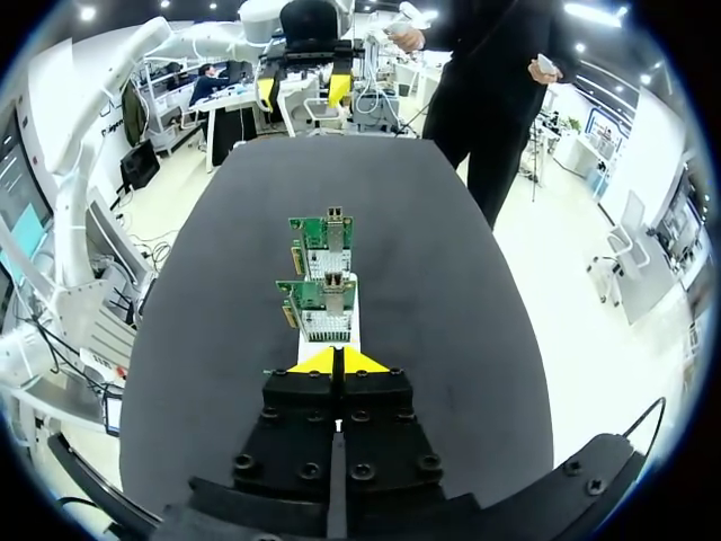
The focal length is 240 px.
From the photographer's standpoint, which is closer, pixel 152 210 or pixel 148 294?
pixel 148 294

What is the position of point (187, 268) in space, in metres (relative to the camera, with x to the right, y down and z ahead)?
(-0.298, 0.010, 0.374)

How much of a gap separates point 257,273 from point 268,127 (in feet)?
9.61

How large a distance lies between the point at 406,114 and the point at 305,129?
1780 millimetres

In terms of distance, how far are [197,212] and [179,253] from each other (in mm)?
125

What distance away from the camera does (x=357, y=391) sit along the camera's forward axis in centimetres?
7.4

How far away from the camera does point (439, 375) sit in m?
0.27

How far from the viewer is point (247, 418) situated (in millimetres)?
232

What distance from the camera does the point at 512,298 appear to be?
0.33 m

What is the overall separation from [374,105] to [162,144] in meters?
3.04

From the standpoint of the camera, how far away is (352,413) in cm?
7.0

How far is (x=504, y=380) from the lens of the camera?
25.1cm

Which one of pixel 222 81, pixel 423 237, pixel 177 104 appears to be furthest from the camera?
pixel 177 104

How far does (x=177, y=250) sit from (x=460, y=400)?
1.826 feet

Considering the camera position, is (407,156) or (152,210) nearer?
(407,156)

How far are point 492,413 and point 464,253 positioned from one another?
10.79 inches

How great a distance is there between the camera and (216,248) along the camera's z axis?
40.4 centimetres

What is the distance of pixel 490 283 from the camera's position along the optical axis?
35.2 cm

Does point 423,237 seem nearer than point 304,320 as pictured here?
No

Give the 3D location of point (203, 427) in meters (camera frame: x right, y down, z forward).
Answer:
(-0.189, 0.217, 0.215)

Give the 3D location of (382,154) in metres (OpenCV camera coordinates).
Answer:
(0.097, -0.298, 0.605)

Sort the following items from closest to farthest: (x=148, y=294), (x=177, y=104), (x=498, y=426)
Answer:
1. (x=498, y=426)
2. (x=148, y=294)
3. (x=177, y=104)

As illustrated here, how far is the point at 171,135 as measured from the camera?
245.7cm
